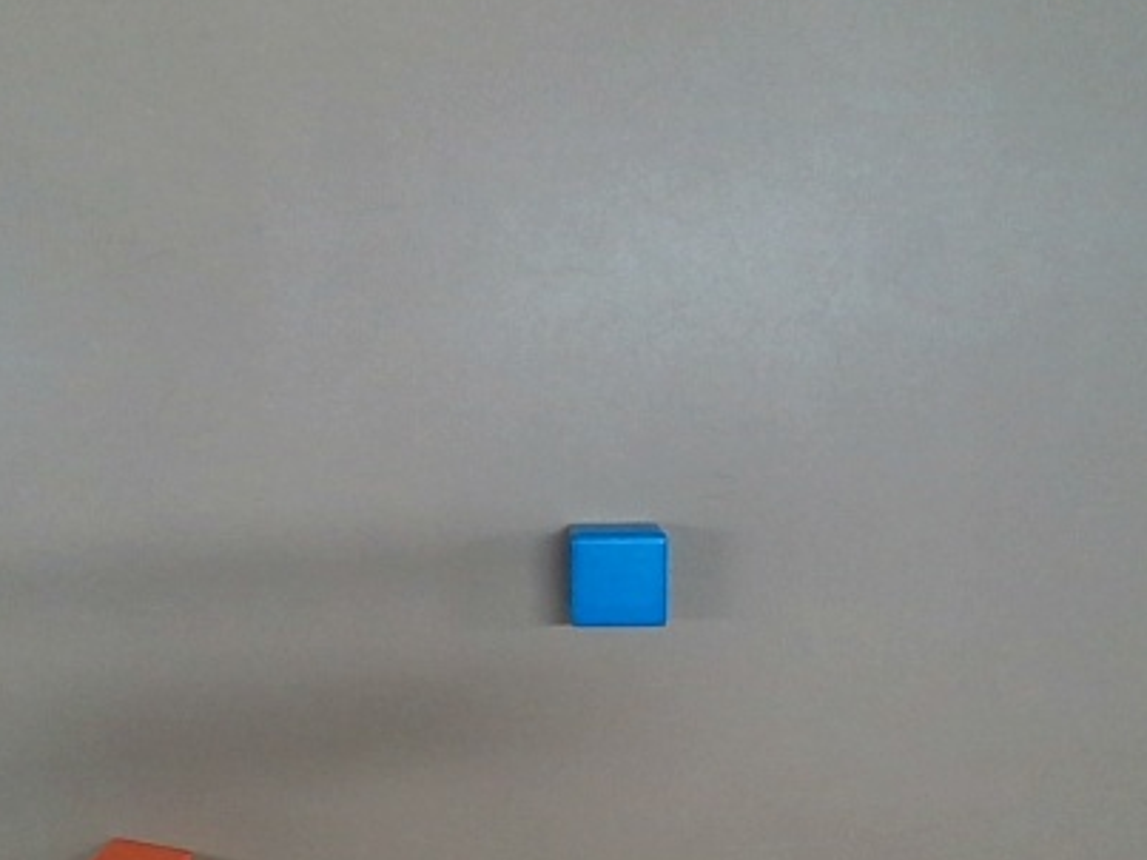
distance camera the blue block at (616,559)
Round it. 0.57 metres.
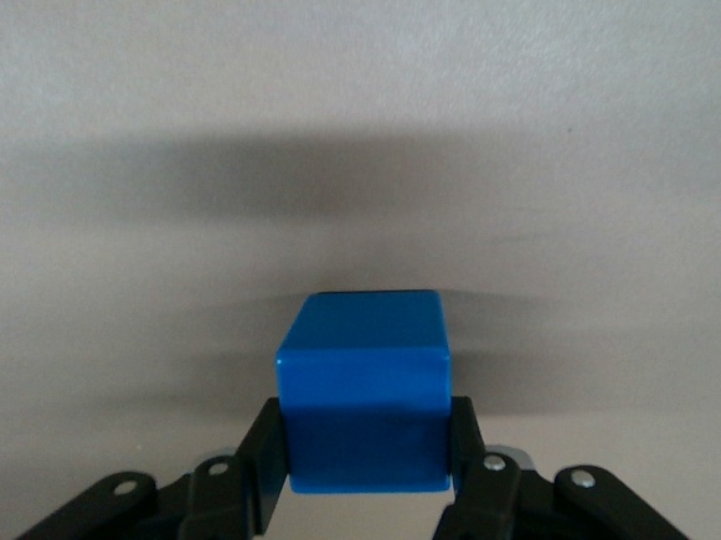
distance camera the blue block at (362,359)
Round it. 0.13 metres.
